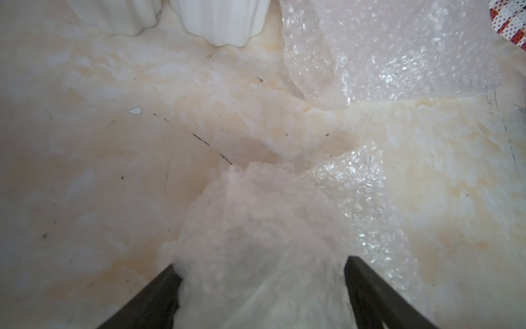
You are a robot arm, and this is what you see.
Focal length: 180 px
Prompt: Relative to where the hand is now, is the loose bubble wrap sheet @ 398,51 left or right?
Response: Right, no doubt.

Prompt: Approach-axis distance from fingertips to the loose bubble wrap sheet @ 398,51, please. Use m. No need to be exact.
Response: The loose bubble wrap sheet @ 398,51 is 0.11 m ahead.

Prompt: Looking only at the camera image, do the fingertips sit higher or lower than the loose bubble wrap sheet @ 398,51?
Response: The fingertips are lower in the camera image.

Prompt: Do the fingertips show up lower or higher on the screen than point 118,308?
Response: The fingertips are higher in the photo.

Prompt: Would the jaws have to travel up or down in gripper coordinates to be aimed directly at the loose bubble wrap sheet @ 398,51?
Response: In the tool frame, the vertical direction toward the loose bubble wrap sheet @ 398,51 is up.

